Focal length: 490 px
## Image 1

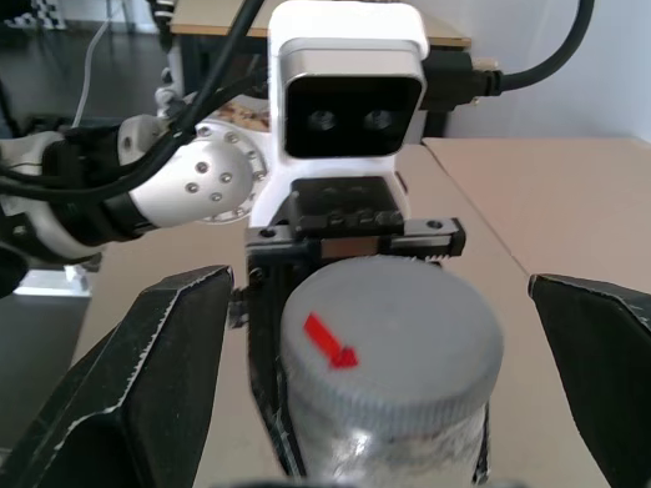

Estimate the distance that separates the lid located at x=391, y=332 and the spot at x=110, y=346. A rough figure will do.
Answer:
~2 inches.
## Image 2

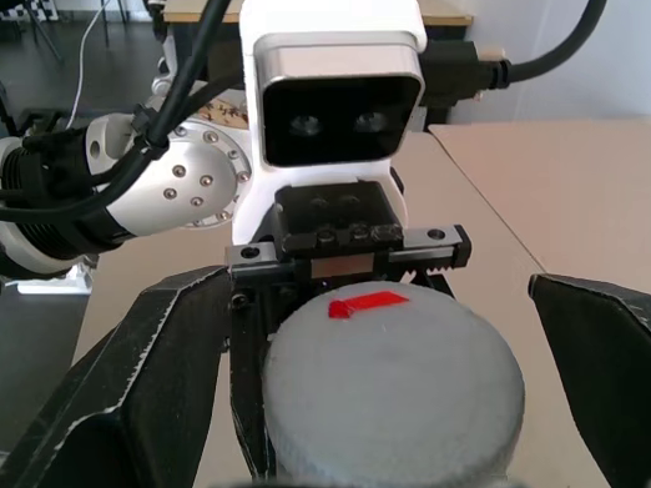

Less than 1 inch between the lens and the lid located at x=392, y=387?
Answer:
Nope.
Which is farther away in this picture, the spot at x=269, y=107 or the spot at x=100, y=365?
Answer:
The spot at x=269, y=107.
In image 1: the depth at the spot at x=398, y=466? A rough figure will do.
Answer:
~4 inches.
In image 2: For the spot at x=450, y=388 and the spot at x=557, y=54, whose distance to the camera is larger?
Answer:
The spot at x=557, y=54.
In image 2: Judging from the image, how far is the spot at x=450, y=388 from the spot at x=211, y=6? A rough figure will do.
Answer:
~4 inches.
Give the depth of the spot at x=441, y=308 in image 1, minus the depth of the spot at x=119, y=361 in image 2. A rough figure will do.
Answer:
2 inches.
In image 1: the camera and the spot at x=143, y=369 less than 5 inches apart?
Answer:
Yep.
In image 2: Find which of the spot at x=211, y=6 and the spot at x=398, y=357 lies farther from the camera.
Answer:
The spot at x=211, y=6.
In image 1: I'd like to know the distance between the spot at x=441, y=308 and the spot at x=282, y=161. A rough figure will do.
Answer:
~3 inches.
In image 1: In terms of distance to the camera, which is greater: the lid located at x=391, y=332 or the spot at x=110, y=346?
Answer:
The lid located at x=391, y=332.
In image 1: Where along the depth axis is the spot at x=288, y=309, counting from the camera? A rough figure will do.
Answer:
~4 inches.
